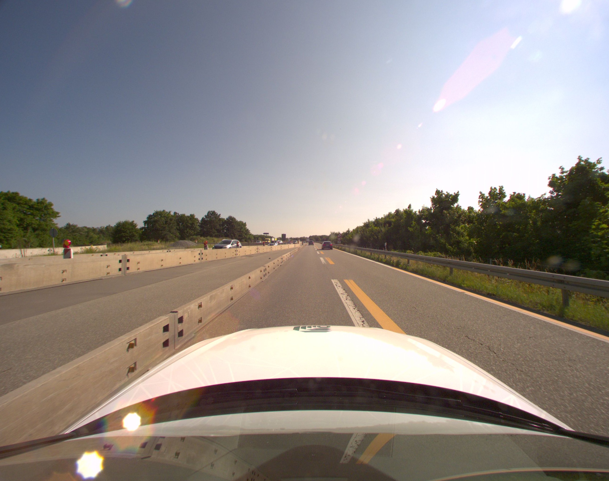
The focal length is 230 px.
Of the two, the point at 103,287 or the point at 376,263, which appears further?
the point at 376,263

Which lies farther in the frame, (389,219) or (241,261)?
(389,219)

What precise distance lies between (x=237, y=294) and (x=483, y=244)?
15.9 metres

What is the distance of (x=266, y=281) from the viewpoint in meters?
8.37

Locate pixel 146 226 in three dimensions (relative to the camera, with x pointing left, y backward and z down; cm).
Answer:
(5215, -7319, -403)

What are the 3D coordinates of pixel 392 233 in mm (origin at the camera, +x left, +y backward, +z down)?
(-10052, -27513, -714)

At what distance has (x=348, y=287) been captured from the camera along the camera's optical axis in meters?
7.24

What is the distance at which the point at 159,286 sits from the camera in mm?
7734

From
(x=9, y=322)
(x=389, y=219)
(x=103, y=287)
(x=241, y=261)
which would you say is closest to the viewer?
(x=9, y=322)

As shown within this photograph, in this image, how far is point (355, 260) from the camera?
17025 millimetres

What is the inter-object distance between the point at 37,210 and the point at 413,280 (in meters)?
72.8

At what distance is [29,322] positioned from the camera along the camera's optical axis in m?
4.21

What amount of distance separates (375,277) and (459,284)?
2770 millimetres

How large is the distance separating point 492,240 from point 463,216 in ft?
24.8

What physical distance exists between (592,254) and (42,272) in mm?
17234

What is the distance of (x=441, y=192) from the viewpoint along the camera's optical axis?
2165 cm

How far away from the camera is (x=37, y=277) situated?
684 centimetres

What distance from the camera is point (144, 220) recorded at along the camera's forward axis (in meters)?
73.1

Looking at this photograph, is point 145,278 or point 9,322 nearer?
point 9,322

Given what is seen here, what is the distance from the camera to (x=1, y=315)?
4.62m

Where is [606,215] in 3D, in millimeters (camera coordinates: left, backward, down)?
(-9399, -7205, -748)

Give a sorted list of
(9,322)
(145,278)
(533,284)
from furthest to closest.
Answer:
(145,278) > (533,284) > (9,322)

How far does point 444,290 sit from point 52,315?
9.54 meters
